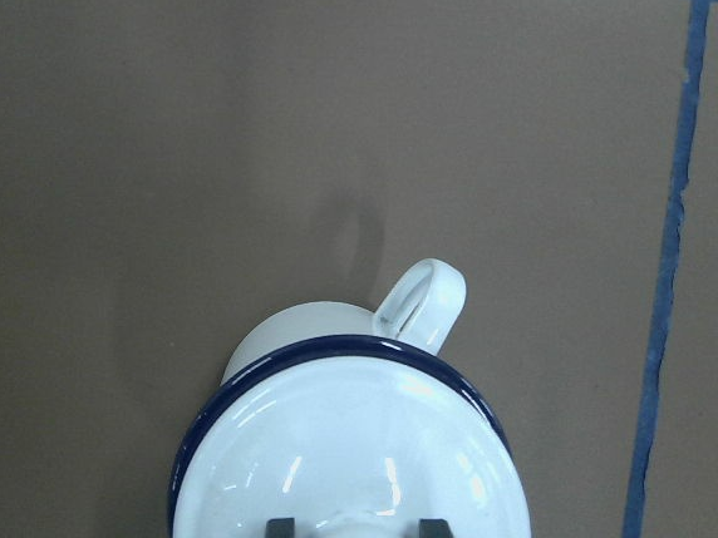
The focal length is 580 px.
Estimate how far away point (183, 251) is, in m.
0.280
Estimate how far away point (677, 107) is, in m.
0.286
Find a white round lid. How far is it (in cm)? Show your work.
Location: (339, 444)
Endpoints: (196, 447), (503, 447)
Size in pixels = 503 − 196 = 307 px
Actual size ≈ 8.6 cm
Depth = focal length × actual size ÷ size in pixels = 580 × 8.6 ÷ 307 = 16.2 cm
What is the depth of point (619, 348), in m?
0.286
